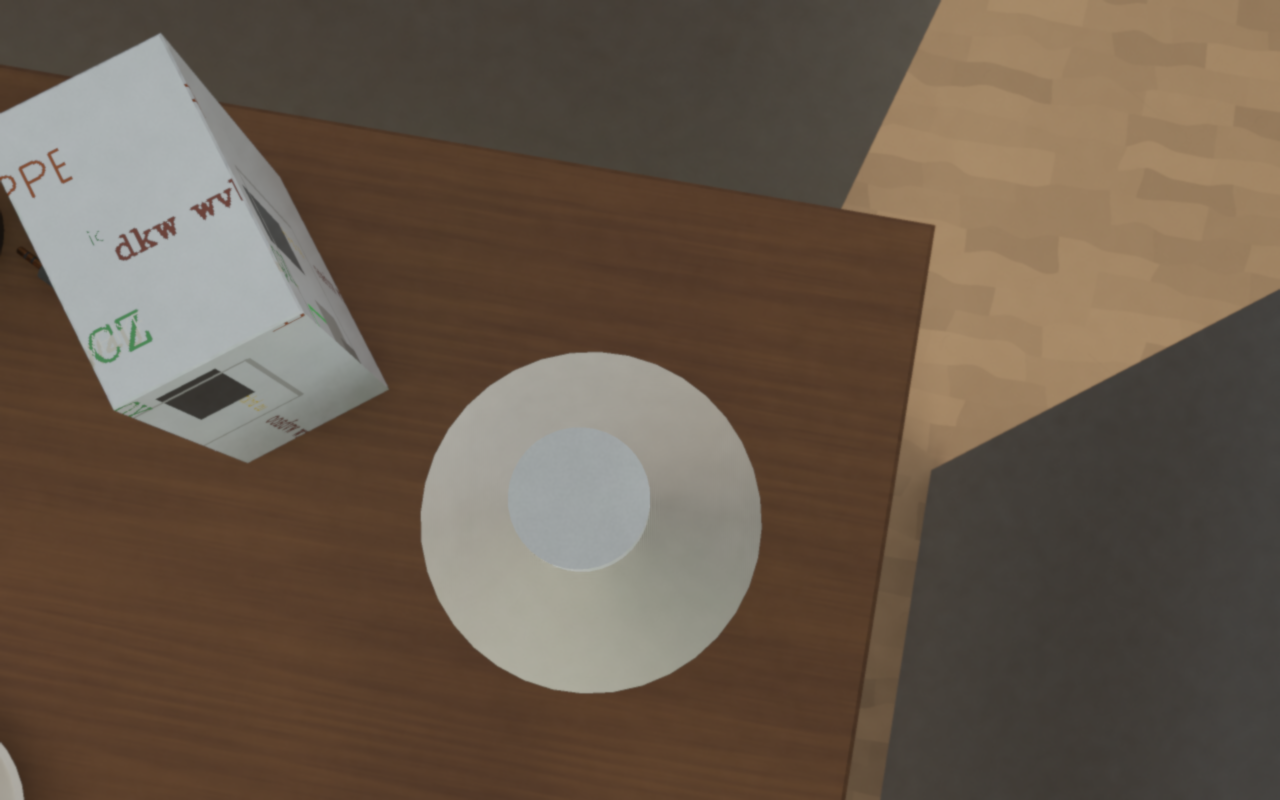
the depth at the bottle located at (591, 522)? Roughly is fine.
343mm
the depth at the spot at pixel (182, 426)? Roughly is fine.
550mm
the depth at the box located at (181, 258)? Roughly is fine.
496mm
